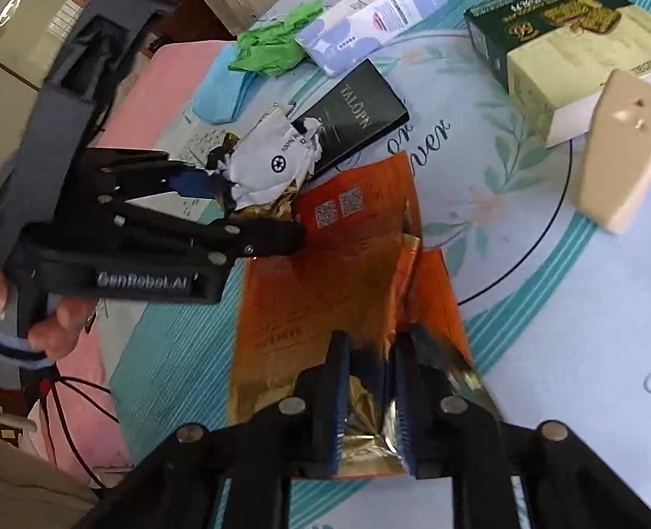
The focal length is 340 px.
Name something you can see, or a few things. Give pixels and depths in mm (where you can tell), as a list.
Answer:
- orange bag [344, 259]
- table [612, 314]: 90 mm

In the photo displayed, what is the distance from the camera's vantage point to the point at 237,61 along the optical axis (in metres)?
0.240

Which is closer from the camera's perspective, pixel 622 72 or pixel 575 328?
pixel 622 72

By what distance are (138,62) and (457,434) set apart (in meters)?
2.975

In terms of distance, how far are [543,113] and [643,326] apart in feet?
0.318

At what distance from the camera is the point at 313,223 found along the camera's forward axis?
176 millimetres

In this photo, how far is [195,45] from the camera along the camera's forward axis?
101.0cm

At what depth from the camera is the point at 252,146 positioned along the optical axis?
0.502 ft

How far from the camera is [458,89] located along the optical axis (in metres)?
0.158

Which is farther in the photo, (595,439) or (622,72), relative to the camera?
(595,439)

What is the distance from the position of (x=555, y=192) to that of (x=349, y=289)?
9.9 centimetres

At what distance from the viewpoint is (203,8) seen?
90.58 inches

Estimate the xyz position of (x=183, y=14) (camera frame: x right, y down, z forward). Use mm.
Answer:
(-1408, -2259, 2264)

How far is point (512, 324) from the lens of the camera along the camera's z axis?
0.114m

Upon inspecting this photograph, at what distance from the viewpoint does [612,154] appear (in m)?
0.061

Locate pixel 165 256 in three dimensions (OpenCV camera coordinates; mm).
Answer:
(-57, -2, 110)

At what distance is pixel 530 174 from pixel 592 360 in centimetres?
8.4
